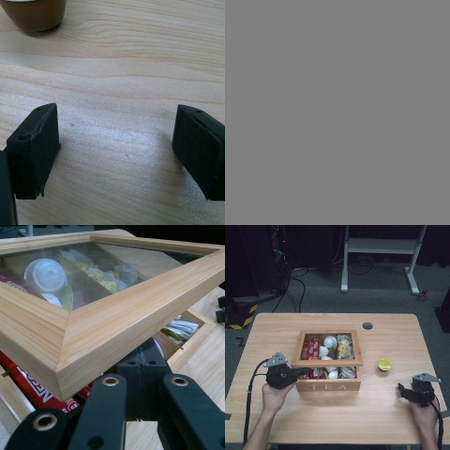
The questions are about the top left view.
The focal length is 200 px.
Which of point (186, 188) or the cup at (35, 14) is the shorter distance from the camera?
(1) point (186, 188)
(2) the cup at (35, 14)
(1)
How far away does point (193, 82) sit from the point where this was shot?
(1) 13.0 centimeters
(2) 6.3 centimeters
(1)
From where this photo was taken, how far away is point (43, 173)?
(1) 6.9 centimeters
(2) 14.5 centimeters
(1)
I'm wondering how far point (67, 157) is from the cup at (35, 14).
(1) 4.5 centimeters
(2) 1.2 centimeters
(3) 2.3 centimeters
(4) 8.8 centimeters
(4)
What depth does the camera see point (163, 110) at?
(1) 25.1 centimeters
(2) 53.1 centimeters
(3) 11.9 centimeters
(3)
